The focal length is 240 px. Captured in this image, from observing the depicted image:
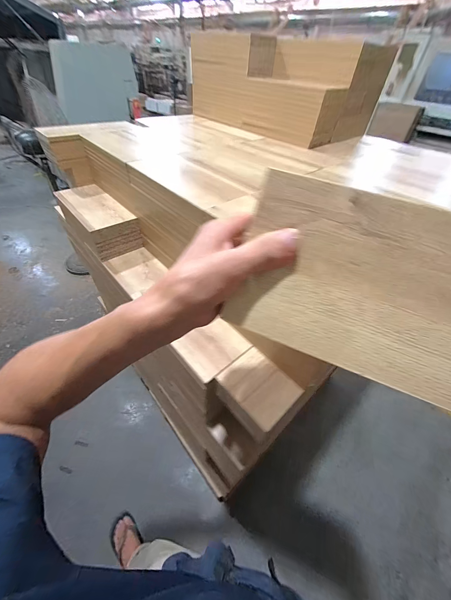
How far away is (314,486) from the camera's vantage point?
1342 mm

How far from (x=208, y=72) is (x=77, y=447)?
205.1 cm

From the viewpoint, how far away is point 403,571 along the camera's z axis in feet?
3.836

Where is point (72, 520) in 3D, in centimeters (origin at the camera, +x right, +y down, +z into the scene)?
(-82.9, 119.8, 128.4)

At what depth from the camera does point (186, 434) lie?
1.291m

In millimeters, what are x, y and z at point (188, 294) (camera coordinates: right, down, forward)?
(-28, -4, 178)

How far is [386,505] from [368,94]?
6.555ft

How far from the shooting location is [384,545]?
4.032 feet

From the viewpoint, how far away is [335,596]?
1046 millimetres

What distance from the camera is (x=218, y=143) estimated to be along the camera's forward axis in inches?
29.90

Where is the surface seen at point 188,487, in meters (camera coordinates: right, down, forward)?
(-0.200, 1.023, 1.285)

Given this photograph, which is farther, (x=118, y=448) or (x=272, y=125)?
(x=118, y=448)

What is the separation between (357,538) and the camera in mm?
1153

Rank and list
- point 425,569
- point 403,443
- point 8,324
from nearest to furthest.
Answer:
point 425,569
point 403,443
point 8,324

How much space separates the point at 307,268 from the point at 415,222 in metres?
0.077

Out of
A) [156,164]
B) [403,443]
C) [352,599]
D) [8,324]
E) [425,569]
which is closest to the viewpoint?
[156,164]

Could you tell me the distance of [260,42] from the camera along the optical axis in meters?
0.788

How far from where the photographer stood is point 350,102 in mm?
783

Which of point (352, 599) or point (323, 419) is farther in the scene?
point (323, 419)

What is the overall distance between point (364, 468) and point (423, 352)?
5.683 ft

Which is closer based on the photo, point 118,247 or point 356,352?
point 356,352

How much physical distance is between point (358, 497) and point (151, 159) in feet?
6.284

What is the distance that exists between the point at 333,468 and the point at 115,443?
4.426 feet
